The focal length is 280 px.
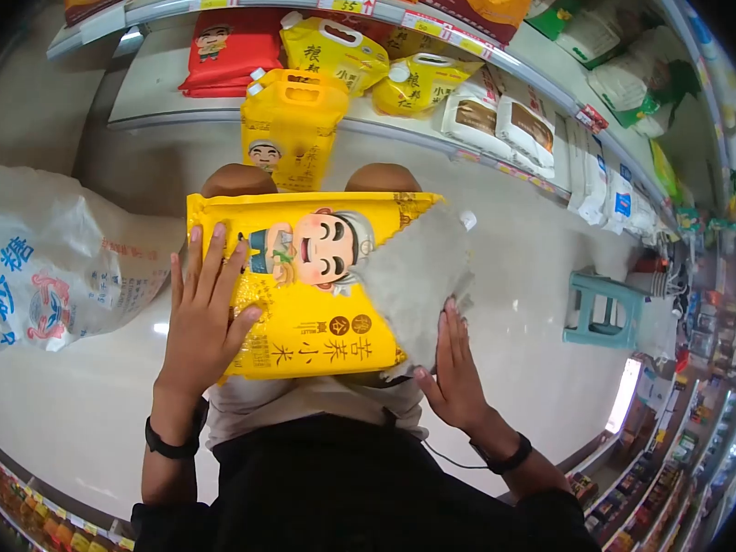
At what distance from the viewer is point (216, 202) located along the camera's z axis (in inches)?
11.17

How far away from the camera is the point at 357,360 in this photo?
1.135 feet

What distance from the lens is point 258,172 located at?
0.335 m

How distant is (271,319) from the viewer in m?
0.313

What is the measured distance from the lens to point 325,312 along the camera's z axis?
32.5 centimetres

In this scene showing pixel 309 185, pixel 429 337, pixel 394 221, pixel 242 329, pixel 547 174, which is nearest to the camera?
pixel 242 329

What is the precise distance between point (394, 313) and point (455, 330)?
3.95 inches

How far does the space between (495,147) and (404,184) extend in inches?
23.45

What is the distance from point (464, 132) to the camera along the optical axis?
0.724m

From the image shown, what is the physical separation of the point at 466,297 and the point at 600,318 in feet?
5.512

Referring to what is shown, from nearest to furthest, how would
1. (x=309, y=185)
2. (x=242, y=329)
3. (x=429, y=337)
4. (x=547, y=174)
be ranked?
(x=242, y=329)
(x=429, y=337)
(x=309, y=185)
(x=547, y=174)

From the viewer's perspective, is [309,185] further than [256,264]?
Yes

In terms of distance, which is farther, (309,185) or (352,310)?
(309,185)

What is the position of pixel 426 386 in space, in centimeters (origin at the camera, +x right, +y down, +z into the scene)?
(7.9, 14.7, 35.3)

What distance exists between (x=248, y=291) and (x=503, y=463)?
42.9 cm

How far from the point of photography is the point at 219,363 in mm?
267

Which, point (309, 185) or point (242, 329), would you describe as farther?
point (309, 185)

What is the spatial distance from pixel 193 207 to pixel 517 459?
55.4 cm

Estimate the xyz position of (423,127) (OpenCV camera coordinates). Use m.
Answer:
(0.173, -0.461, 0.778)

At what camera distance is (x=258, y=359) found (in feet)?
1.039

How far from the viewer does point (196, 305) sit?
26.7cm

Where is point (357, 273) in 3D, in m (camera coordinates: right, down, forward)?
(-0.012, -0.003, 0.321)

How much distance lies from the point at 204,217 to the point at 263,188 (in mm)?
89
